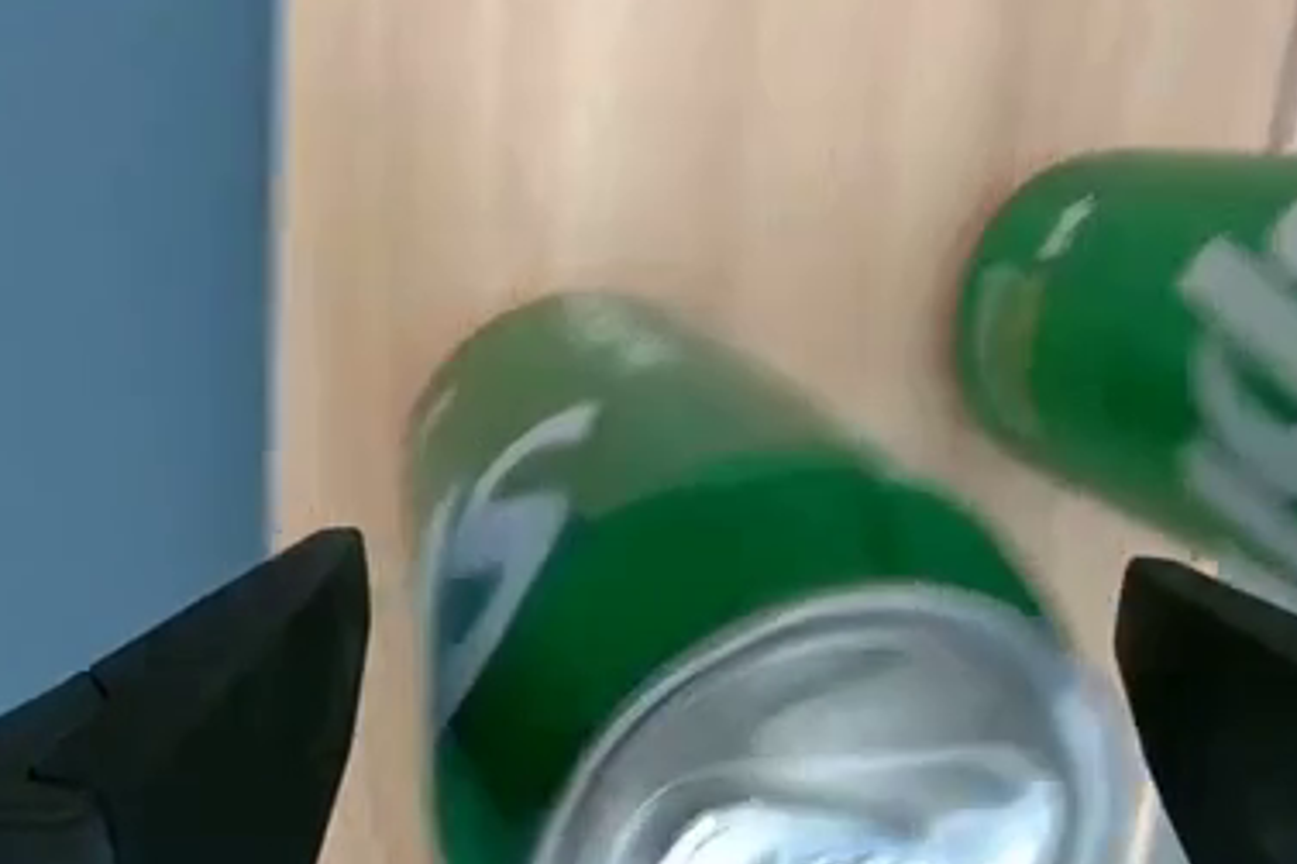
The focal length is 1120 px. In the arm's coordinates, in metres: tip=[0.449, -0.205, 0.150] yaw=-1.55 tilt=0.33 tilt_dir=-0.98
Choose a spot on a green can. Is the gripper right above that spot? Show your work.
Green can: at (744, 700)
Where the gripper would land: (755, 599)
Offset right in the image ~ -0.006 m
Offset up in the image ~ -0.004 m
Image right, in the arm's axes = (cos(yaw), sin(yaw)) = (cos(-1.55), sin(-1.55)) = (0.021, -1.000)
Image up, in the arm's axes = (-sin(yaw), cos(yaw)) = (1.000, 0.021)
Move = offset right * image right + offset up * image up = -0.006 * (0.021, -1.000) + (-0.004) * (1.000, 0.021) = (-0.004, 0.006) m
New position = tip + move = (0.449, -0.205) + (-0.004, 0.006) = (0.445, -0.199) m
Length of the move = sqrt((-0.004)**2 + 0.006**2) = 0.007 m
Lined up (within 0.02 m)? 0.007 < 0.02, so yes
